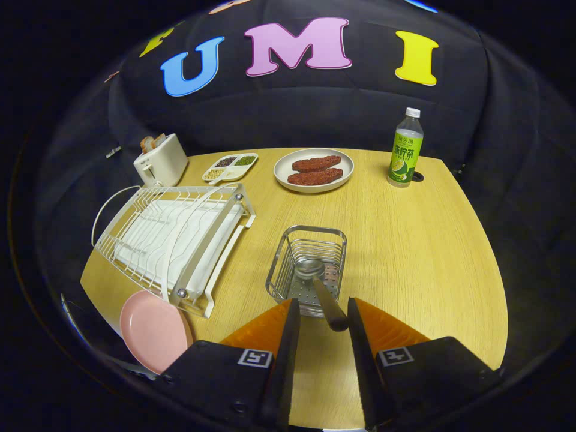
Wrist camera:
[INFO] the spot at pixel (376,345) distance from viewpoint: 2.6 inches
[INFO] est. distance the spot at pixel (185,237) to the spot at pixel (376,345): 15.9 inches
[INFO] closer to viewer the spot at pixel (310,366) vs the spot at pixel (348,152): the spot at pixel (310,366)
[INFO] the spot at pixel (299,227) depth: 9.5 inches
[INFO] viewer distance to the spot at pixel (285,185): 17.1 inches
